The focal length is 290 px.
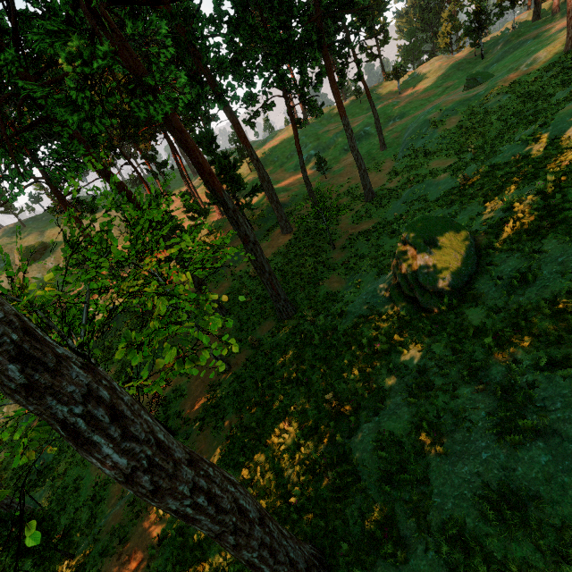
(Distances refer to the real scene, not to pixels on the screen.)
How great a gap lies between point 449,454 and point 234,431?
28.4ft

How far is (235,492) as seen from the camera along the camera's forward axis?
4953 millimetres

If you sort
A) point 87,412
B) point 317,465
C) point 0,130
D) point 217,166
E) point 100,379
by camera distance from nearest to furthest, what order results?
point 87,412
point 100,379
point 317,465
point 0,130
point 217,166

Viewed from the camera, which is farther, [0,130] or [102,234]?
[0,130]

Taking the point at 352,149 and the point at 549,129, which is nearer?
the point at 549,129

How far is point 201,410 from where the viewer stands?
51.0 ft

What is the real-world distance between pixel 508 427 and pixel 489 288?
502 cm

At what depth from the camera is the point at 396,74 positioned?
50.0m

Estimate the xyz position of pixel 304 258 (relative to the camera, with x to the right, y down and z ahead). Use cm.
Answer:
(157, -234, 2453)

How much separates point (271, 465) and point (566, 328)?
31.4ft

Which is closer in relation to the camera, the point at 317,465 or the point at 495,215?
the point at 317,465

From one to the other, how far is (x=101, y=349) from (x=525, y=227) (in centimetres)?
3643

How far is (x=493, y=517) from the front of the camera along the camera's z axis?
17.5 feet

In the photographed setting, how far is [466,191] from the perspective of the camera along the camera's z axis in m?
15.9

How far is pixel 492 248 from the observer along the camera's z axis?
10094 millimetres

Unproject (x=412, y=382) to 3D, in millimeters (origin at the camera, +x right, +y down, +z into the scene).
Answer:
(3845, 2921, 8695)

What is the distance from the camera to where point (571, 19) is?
24.0 m

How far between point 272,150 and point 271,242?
34.6m

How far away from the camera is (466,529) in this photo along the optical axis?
5.52 meters

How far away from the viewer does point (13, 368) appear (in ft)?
10.1

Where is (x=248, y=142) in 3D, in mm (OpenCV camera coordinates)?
(-3378, -12758, 25438)

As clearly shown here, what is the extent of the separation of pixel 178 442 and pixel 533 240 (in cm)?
1129

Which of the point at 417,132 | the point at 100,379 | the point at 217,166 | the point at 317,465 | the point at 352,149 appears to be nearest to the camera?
the point at 100,379
